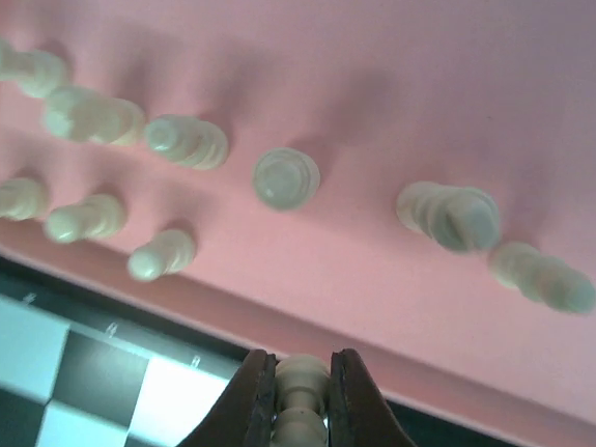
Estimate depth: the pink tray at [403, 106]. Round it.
5 in

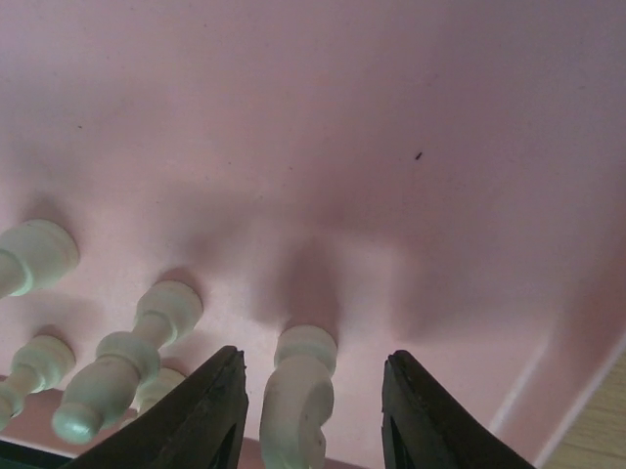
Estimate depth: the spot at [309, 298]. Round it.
4 in

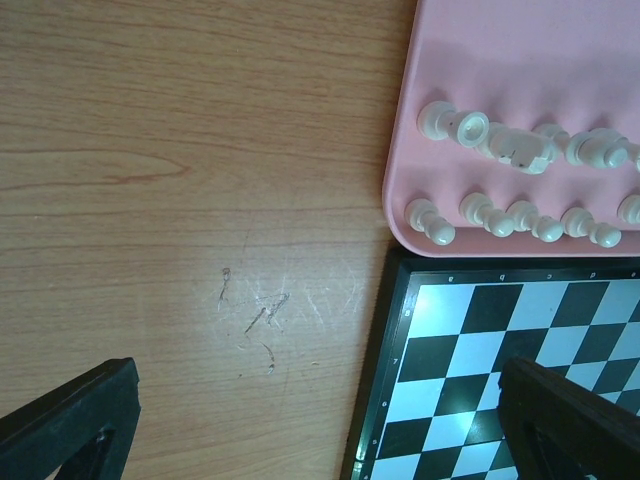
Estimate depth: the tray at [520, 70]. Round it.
7 in

